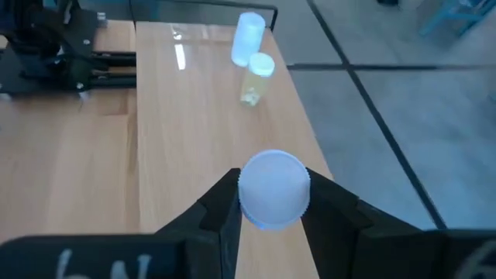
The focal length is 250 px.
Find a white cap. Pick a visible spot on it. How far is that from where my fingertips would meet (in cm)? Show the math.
Where the fingertips would meet: at (272, 179), depth: about 10.9 cm
White cap: at (273, 190), depth: about 9.0 cm
Forward = object depth - fingertip depth = 9.0 - 10.9 = -1.9 cm
Right of the fingertips: about -0.1 cm
Down from the fingertips: about 0.1 cm
Straight-line distance = sqrt(forward^2 + right^2 + down^2) = sqrt((-1.9)^2 + (-0.1)^2 + 0.1^2) = 1.9 cm
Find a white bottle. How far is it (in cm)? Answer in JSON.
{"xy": [248, 36], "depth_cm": 30.4}
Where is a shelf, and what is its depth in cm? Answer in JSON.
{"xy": [178, 116], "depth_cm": 27.3}
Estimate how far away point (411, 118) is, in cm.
188.0
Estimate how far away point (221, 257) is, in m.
0.06
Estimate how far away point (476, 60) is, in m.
2.58
